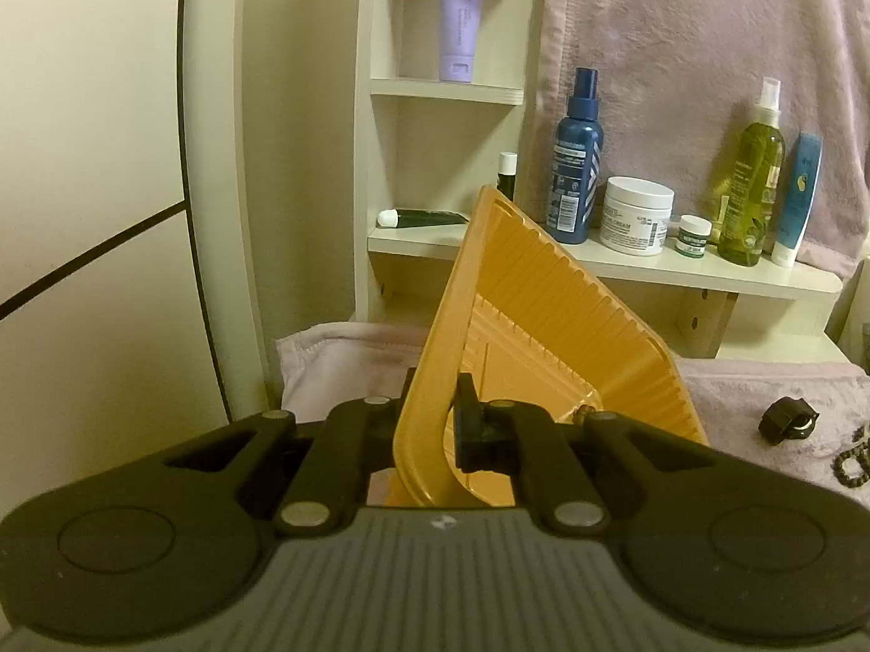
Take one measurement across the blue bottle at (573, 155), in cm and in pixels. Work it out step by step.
Real size ≈ 4.1 cm
Edge pixels: (553, 153), (601, 159)
Size in pixels = sqrt((601 - 553)^2 + (159 - 153)^2) = 48 px
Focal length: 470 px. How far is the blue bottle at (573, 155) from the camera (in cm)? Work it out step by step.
Depth = focal length * real size / size in pixels = 470 * 4.1 / 48 = 40.1 cm
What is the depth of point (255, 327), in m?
0.523
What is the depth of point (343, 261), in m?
0.518
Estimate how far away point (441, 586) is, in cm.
4.5
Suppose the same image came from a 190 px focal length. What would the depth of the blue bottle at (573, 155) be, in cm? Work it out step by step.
Depth = focal length * real size / size in pixels = 190 * 4.1 / 48 = 16.2 cm
